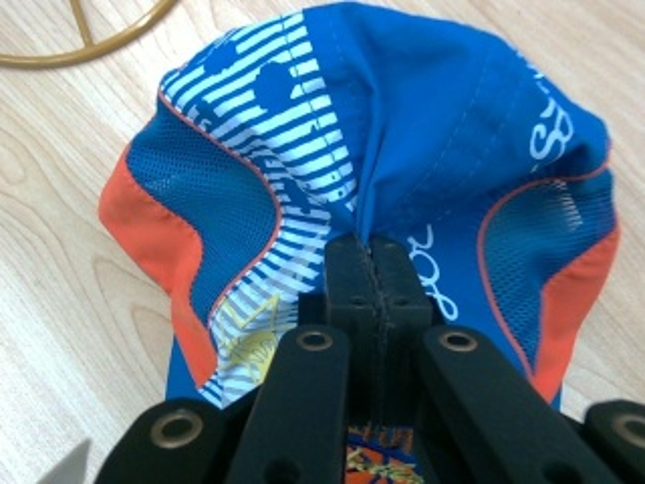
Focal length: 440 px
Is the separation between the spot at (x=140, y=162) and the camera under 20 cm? yes
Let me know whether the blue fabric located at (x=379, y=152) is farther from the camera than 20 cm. no
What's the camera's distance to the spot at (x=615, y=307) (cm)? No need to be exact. 19 cm
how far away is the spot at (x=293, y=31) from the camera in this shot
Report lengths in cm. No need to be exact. 11 cm
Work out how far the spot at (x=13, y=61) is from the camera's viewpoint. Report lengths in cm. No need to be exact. 21 cm
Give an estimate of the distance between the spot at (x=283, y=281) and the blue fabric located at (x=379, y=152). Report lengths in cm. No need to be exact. 4 cm
